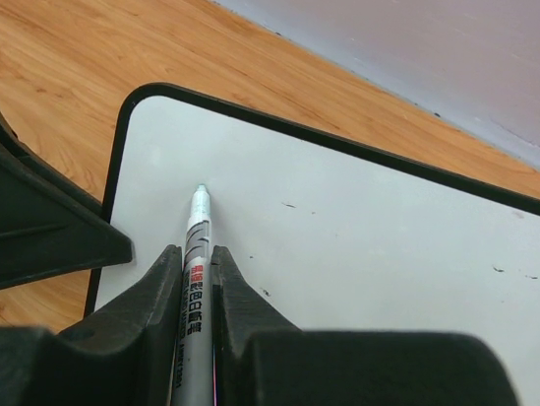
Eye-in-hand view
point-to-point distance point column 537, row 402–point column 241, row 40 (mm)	465
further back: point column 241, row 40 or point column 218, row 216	point column 241, row 40
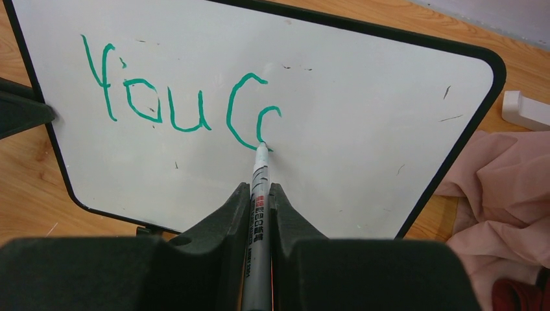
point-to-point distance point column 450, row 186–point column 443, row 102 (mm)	164
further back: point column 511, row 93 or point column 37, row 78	point column 511, row 93
